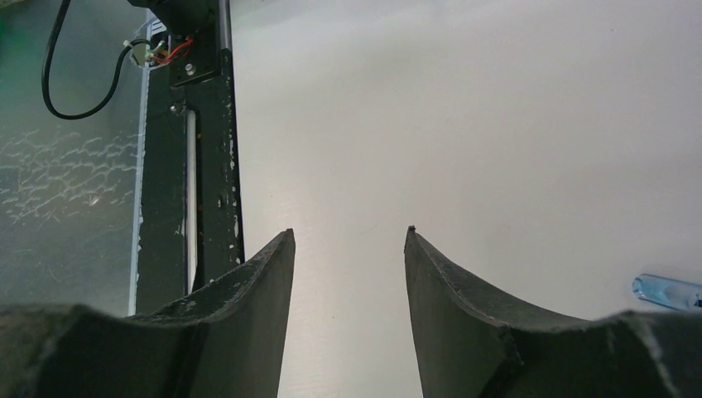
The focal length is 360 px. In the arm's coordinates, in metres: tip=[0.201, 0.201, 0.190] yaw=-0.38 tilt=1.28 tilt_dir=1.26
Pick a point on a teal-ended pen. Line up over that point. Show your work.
Teal-ended pen: pixel (676, 294)
Where the gripper would land: (398, 292)
Offset right in the picture ≈ 0.203 m
Offset up in the picture ≈ -0.010 m
Picture right, in the arm's axes = (cos(yaw), sin(yaw)) = (cos(-0.38), sin(-0.38)) = (0.929, -0.371)
Picture up, in the arm's axes = (-sin(yaw), cos(yaw)) = (0.371, 0.929)
Move = offset right × picture right + offset up × picture up = 0.203 × (0.929, -0.371) + (-0.010) × (0.371, 0.929) = (0.185, -0.085) m
Target = tip + move = (0.201, 0.201) + (0.185, -0.085) = (0.386, 0.116) m
Distance to move = √(0.185² + (-0.085)²) = 0.204 m
Lined up before the move (within 0.02 m)? 0.204 ≥ 0.02, so no
